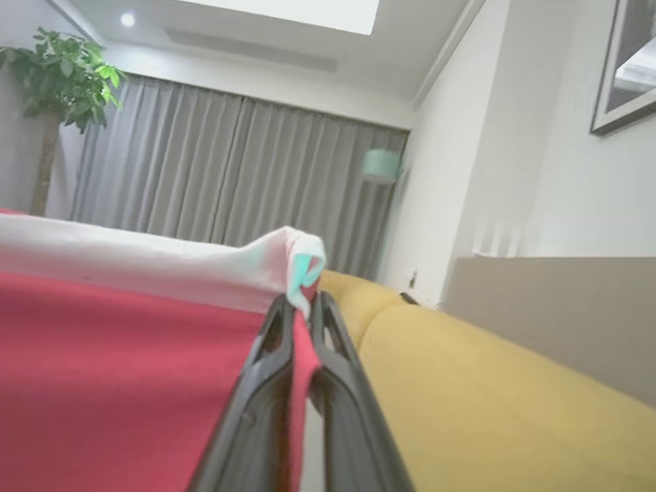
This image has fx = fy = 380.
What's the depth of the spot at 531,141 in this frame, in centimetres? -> ~163.0 cm
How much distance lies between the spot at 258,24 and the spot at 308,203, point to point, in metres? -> ~1.476 m
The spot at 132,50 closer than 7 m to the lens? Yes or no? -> yes
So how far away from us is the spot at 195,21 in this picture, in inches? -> ~122.9 in
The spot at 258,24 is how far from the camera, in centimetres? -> ~300.5 cm
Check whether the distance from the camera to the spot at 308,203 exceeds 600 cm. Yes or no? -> no
